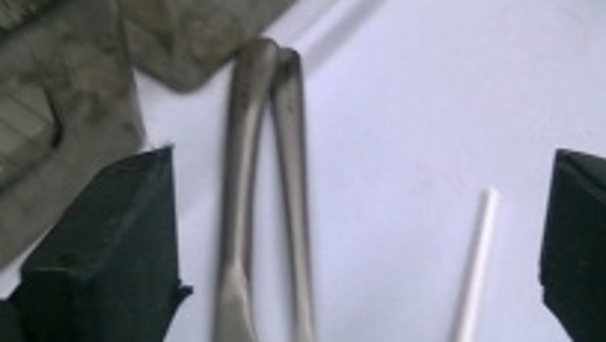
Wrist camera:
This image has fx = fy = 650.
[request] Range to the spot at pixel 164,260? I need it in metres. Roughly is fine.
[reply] Around 0.09 metres
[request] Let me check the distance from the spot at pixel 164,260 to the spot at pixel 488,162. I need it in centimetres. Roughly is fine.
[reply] Around 18 centimetres
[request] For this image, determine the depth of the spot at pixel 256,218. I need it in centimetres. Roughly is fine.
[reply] Around 22 centimetres
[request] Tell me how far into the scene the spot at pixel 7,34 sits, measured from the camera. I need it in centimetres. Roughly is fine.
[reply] Around 16 centimetres
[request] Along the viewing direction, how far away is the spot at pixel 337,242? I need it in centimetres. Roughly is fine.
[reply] Around 22 centimetres
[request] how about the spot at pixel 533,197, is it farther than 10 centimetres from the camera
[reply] Yes
